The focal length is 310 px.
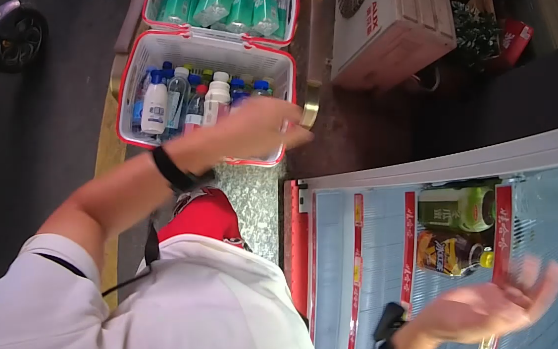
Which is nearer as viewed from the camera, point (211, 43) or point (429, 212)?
point (429, 212)

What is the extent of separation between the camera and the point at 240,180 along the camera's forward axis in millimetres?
1414

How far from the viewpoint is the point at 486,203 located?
1.469 feet

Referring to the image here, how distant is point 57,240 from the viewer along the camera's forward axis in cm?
23.5

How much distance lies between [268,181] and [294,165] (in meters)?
0.159

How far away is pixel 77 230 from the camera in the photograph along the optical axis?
0.292 m

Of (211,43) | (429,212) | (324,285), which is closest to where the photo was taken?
(429,212)

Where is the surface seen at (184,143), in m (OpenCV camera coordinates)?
(-0.118, -0.038, 0.370)

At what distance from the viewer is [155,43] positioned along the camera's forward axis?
0.718 metres

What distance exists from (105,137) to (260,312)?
1.284 meters

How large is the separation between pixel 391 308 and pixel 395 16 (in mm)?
922

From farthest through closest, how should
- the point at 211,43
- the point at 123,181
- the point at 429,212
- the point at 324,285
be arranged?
the point at 324,285 > the point at 211,43 > the point at 429,212 > the point at 123,181

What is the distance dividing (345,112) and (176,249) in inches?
47.23

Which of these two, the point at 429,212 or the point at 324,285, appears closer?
the point at 429,212

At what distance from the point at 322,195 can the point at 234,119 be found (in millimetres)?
860

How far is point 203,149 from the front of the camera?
1.225 ft

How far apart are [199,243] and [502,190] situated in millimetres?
517

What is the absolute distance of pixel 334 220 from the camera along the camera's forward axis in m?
1.241

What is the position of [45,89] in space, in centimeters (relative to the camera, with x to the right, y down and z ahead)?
(-122.4, -40.0, 120.7)

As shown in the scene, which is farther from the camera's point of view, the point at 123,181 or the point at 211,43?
the point at 211,43

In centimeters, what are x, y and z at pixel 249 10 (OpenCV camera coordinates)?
(-8.0, -46.6, 77.9)

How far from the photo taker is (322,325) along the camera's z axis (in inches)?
47.48

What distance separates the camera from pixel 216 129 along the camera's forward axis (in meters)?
0.374
